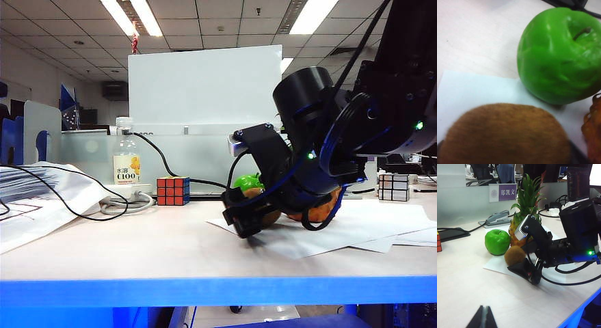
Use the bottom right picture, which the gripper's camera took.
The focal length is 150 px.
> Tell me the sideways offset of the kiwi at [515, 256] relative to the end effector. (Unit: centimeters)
Right by 4.6 centimeters.
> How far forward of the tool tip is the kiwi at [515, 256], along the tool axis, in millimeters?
Around 276 millimeters.
